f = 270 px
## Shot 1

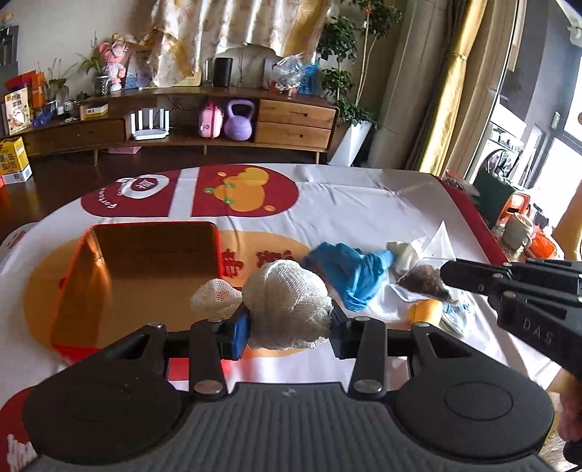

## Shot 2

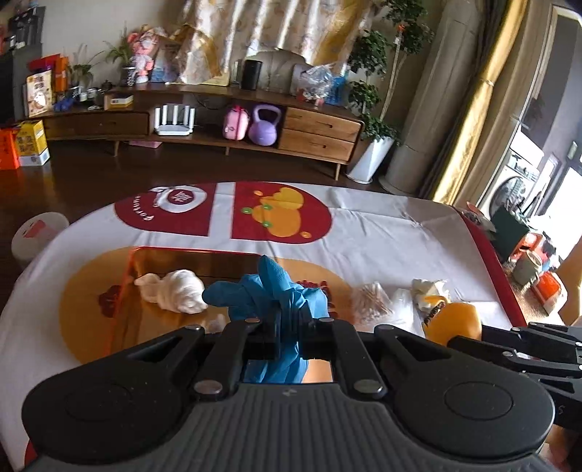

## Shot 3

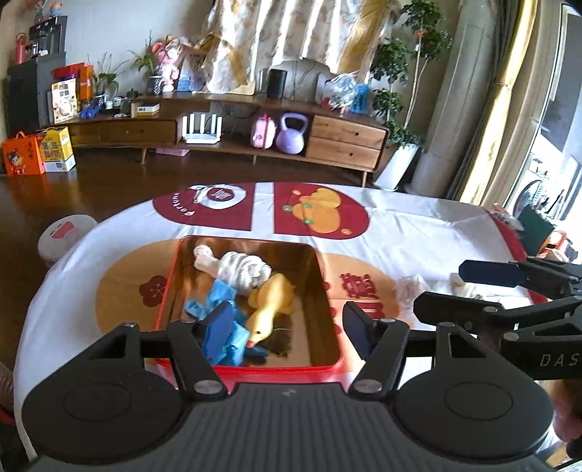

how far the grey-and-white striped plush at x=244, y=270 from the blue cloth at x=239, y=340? 0.10 m
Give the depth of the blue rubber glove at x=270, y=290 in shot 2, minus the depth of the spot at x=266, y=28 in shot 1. -1.17 m
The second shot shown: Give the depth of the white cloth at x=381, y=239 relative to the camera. 0.58 m
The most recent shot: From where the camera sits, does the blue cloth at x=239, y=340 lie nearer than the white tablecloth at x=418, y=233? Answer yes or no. Yes
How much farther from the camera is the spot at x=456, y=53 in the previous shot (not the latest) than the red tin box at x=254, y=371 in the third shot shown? 1.00 m
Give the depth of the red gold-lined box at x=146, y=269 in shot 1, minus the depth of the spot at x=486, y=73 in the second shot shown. -0.81 m
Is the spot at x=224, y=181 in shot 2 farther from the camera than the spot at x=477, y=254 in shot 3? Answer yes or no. Yes
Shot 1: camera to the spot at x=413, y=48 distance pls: 1.35 m
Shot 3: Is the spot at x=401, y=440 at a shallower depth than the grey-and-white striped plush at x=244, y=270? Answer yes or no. Yes
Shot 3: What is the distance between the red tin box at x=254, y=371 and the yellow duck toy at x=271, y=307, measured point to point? 0.09 m
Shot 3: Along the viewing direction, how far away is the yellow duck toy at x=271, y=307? 0.30 m
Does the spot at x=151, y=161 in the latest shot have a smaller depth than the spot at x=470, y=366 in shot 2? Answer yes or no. No
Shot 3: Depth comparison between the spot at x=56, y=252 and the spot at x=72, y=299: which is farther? The spot at x=56, y=252
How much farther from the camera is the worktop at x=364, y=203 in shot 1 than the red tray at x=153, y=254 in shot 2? 0.25 m
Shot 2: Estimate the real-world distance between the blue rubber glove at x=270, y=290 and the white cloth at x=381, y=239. 0.48 m
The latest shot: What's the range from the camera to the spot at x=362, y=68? 1.49 m
